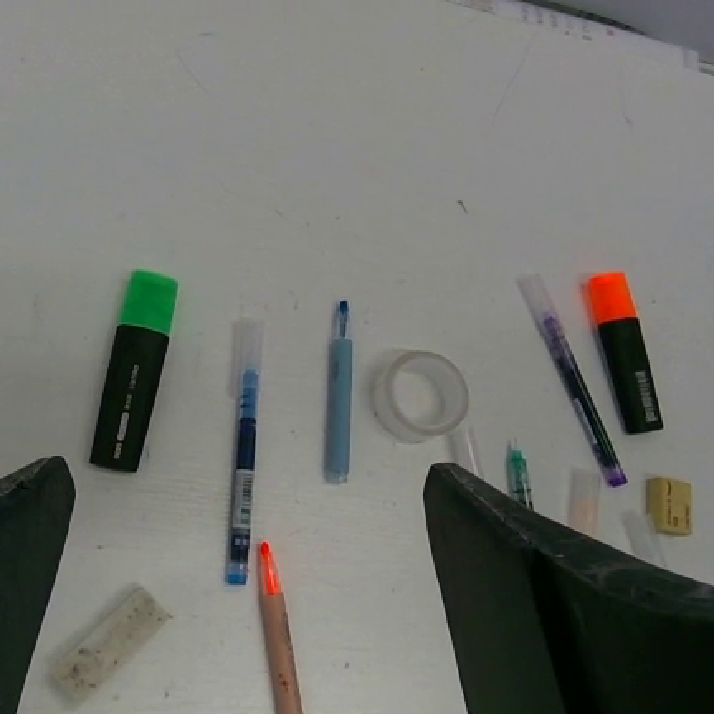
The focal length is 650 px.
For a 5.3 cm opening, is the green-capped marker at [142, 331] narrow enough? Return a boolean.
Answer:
true
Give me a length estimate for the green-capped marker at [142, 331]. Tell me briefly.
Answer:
around 10.4 cm
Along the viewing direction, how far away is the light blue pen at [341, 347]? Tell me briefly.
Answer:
Depth: 36.8 cm.
